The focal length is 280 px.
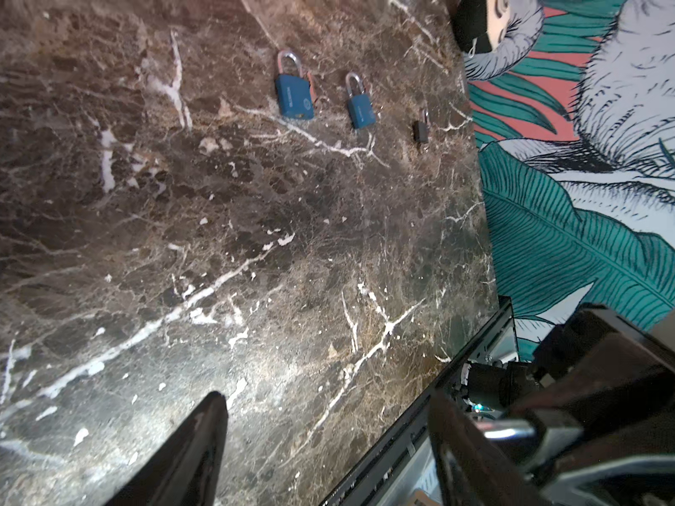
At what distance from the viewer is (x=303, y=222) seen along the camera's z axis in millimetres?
293

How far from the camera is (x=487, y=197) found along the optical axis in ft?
2.365

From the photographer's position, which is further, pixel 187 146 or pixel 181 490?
pixel 187 146

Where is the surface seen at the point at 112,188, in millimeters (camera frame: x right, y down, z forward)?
(-150, -40, 182)

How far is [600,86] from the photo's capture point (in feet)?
1.807

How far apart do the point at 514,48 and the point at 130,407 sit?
2.816ft

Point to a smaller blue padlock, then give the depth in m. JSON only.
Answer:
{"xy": [361, 108], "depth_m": 0.348}

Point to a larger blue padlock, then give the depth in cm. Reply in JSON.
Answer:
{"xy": [294, 98], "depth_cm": 27.5}

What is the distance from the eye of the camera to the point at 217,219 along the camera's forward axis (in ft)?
0.755

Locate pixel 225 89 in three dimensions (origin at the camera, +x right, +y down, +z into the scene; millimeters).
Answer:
(-98, -133, 240)

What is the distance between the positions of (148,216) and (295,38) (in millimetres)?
235

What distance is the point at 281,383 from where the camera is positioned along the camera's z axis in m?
0.265

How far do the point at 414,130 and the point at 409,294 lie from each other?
0.801ft

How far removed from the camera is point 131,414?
18.5cm

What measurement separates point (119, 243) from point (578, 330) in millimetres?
283

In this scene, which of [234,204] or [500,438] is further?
[234,204]

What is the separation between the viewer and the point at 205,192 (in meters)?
0.224

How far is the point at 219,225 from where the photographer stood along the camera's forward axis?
9.09 inches
